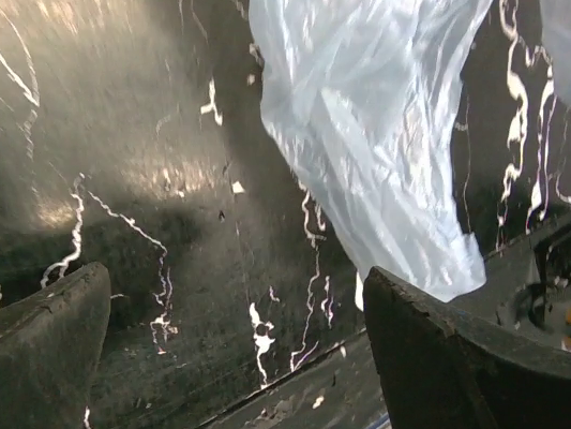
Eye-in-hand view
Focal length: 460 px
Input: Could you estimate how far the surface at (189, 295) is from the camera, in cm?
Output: 18.3 cm
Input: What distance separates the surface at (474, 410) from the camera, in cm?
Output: 8.2 cm
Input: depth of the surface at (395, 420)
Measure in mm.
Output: 121 mm
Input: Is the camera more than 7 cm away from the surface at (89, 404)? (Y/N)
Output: Y
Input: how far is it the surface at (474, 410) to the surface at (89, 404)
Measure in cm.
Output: 13.9 cm
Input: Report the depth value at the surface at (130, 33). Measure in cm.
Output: 15.1 cm
